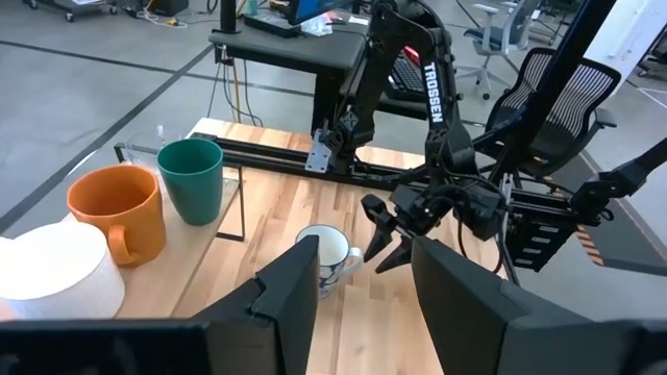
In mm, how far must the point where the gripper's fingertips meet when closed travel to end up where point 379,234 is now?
469

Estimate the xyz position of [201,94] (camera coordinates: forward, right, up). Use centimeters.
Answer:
(273.8, -109.7, 78.8)

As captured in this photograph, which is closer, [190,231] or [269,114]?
[190,231]

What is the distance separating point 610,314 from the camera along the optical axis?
5.373 feet

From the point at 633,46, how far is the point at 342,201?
3720 mm

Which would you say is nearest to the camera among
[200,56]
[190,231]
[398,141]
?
[190,231]

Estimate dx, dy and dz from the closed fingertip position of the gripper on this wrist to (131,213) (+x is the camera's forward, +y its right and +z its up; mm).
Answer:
(242, -225, -4)

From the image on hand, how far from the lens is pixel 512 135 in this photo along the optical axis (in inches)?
27.64

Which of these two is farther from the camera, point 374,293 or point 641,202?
point 641,202

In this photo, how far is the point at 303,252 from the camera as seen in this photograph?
0.298 feet

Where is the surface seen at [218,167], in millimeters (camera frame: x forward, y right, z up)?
(431, -151, 30)

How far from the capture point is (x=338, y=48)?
3.681 feet

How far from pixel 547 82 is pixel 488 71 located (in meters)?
3.45

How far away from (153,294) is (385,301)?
36.8cm

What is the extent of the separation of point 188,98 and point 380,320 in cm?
260.6

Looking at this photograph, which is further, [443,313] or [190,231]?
[190,231]

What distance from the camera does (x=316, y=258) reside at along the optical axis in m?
0.09

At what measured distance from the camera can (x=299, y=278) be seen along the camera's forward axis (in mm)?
74

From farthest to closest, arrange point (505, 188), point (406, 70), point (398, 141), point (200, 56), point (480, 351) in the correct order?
1. point (200, 56)
2. point (398, 141)
3. point (406, 70)
4. point (505, 188)
5. point (480, 351)

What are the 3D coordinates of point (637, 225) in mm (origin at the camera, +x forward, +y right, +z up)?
(2221, 2002, -230)

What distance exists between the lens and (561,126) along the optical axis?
6.387ft

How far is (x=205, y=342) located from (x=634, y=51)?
167.10 inches

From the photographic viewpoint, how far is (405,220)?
1.801 ft

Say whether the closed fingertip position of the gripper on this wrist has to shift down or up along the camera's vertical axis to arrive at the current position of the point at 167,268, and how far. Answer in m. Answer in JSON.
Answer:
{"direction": "down", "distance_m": 0.076}

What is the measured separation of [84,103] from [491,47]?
3.75 meters

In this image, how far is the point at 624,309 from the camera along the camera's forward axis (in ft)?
5.47

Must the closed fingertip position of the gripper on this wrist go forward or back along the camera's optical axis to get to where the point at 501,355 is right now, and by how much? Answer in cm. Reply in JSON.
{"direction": "back", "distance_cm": 5.0}
